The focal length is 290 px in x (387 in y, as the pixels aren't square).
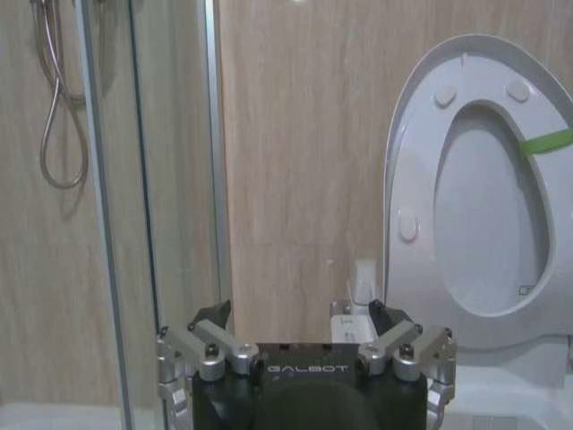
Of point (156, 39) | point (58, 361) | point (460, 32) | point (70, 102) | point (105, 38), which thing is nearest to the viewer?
point (105, 38)

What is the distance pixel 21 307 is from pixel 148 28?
951 millimetres

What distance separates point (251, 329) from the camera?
2.970ft

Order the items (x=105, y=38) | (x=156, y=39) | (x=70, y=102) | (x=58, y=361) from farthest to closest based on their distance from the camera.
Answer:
(x=58, y=361) > (x=70, y=102) > (x=156, y=39) > (x=105, y=38)

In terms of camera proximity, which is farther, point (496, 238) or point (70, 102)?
point (70, 102)

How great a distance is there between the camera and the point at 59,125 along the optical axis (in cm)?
90.8

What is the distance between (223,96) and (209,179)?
19.5 cm

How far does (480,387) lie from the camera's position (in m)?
0.476

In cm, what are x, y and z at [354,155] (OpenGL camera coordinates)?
(19.2, 13.8, -85.3)

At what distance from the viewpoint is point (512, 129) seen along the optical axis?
0.557 metres

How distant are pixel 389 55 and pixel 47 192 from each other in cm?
111.8

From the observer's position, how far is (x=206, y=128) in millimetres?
826

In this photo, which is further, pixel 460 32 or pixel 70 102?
pixel 70 102

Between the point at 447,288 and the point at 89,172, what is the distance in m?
1.019

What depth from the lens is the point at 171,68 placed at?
0.617 metres

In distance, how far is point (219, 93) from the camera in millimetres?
846

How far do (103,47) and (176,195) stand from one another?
10.36 inches

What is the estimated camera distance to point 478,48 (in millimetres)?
598

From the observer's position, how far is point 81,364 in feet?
3.293

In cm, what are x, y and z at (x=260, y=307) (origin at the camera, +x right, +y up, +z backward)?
(-8.5, -20.7, -90.0)

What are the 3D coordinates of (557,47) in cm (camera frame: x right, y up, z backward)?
(71.8, 34.2, -76.9)

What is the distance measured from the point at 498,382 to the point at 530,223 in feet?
0.801

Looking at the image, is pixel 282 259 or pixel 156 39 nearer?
pixel 156 39
